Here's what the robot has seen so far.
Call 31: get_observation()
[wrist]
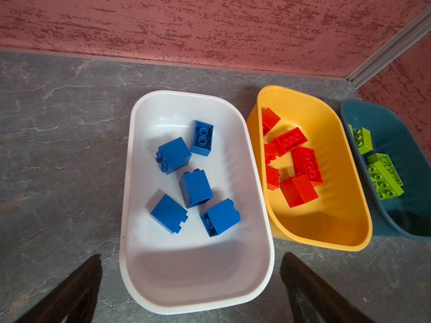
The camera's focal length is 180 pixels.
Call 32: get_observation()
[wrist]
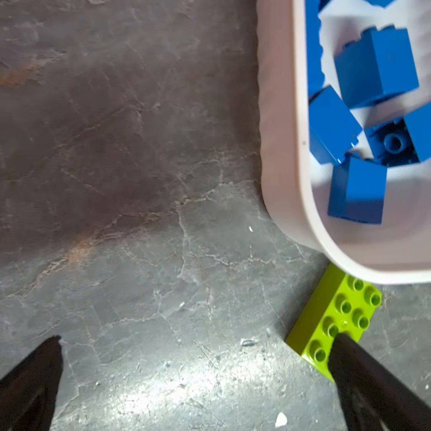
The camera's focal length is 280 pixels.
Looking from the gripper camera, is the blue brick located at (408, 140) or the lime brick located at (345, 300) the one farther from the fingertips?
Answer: The blue brick
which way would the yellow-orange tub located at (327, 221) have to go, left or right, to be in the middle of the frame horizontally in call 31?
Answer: Left
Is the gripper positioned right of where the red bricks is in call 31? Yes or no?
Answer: No
